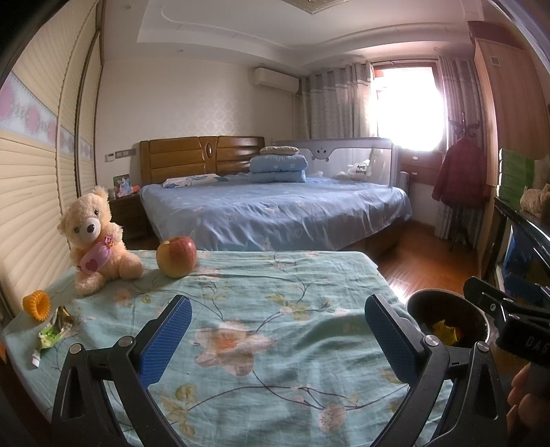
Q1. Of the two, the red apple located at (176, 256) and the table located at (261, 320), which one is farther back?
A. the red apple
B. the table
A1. A. the red apple

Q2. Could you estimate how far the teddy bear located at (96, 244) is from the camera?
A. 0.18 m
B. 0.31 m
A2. B. 0.31 m

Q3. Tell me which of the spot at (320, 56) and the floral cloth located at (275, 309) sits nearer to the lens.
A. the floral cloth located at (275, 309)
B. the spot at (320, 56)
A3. A. the floral cloth located at (275, 309)

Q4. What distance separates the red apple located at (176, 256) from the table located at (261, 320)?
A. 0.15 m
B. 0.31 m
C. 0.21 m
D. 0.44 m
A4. C. 0.21 m

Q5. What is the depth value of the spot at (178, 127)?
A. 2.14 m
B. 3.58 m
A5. A. 2.14 m

